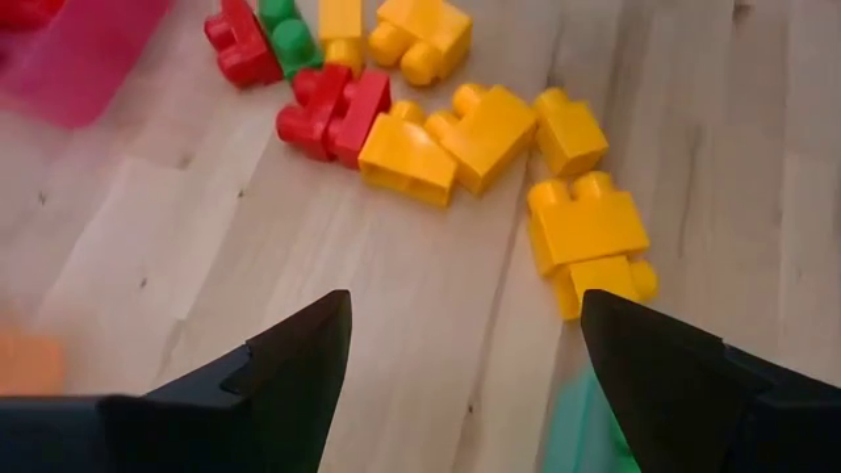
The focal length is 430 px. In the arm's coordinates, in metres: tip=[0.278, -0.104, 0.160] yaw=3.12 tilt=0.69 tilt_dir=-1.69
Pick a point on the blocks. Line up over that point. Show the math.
Blocks: pixel (485, 132)
Going straight down, the gripper lands at: (419, 358)
Error right in the image ~ 0.041 m
Error up in the image ~ 0.145 m
Image right, in the arm's axes = (cos(yaw), sin(yaw)) = (cos(3.12), sin(3.12)) = (-1.000, 0.022)
Image up, in the arm's axes = (-sin(yaw), cos(yaw)) = (-0.022, -1.000)
Move = error right * image right + error up * image up = 0.041 * (-1.000, 0.022) + 0.145 * (-0.022, -1.000) = (-0.044, -0.144) m
Target = tip + move = (0.278, -0.104) + (-0.044, -0.144) = (0.234, -0.248) m
Distance to move = sqrt((-0.044)**2 + (-0.144)**2) = 0.151 m
Already lined up (within 0.02 m)? 0.151 >= 0.02, so no
